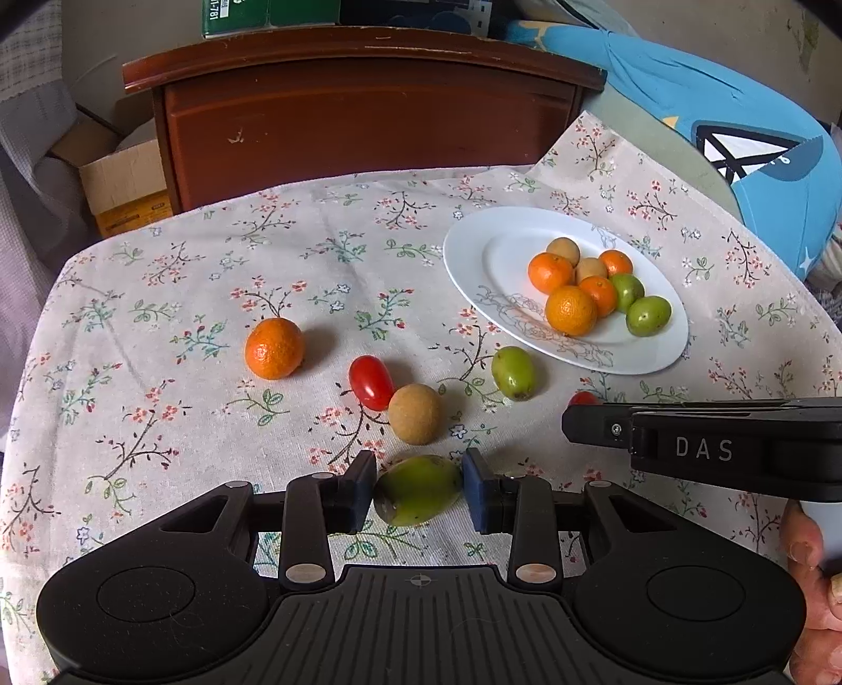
Question: Which side edge, right or left, would the cardboard box at pixel <124, 186> leave the frame through if it took the shortest horizontal path out?
Answer: left

Question: To bring the cardboard box at pixel <124, 186> to the middle of the view, should the image content be dragged left or right?
Answer: right

